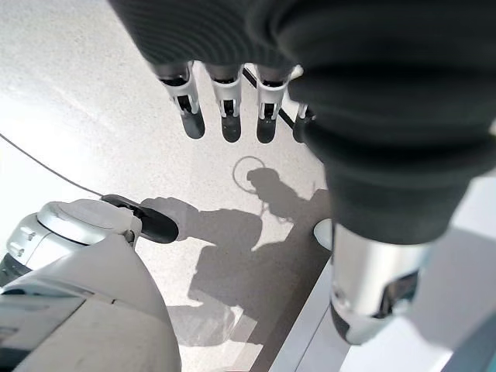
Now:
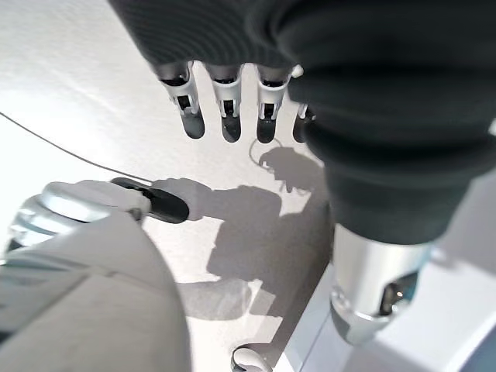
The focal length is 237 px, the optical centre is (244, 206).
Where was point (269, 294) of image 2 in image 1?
[251, 320]
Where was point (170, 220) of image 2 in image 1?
[158, 240]
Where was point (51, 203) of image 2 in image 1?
[51, 223]
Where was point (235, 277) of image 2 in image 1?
[218, 301]
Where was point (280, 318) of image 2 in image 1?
[261, 346]
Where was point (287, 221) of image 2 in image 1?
[272, 245]
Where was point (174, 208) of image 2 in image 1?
[163, 227]
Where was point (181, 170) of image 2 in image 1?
[173, 190]
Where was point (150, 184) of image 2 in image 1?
[140, 202]
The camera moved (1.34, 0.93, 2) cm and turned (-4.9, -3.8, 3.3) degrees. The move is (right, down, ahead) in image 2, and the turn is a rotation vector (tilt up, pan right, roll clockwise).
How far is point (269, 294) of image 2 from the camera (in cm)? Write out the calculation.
Same point in image 1: (251, 320)
Lens distortion: small
Corrected for the turn = (251, 320) rotated by (4.9, 3.8, -3.3) degrees = (272, 295)
Disparity in x = 272 − 269 = 3 px, too small to triangulate
Depth ≈ 79.3 cm
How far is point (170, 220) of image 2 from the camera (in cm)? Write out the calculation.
Same point in image 1: (158, 240)
Lens distortion: small
Corrected for the turn = (158, 240) rotated by (4.9, 3.8, -3.3) degrees = (178, 223)
Disparity in x = 178 − 170 = 8 px, too small to triangulate
Depth ≈ 64.1 cm
